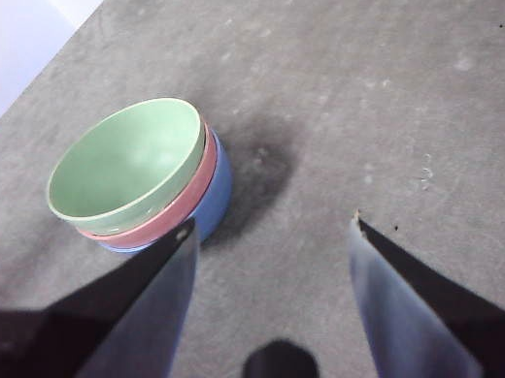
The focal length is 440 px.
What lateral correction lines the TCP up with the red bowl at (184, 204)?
74 millimeters to the left.

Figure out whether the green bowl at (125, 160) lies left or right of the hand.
Left.

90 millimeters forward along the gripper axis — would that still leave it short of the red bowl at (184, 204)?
Yep.

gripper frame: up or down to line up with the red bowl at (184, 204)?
Down.

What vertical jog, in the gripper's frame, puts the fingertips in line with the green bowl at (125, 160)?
116 millimeters down.

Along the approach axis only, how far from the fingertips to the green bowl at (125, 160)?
322 millimeters.

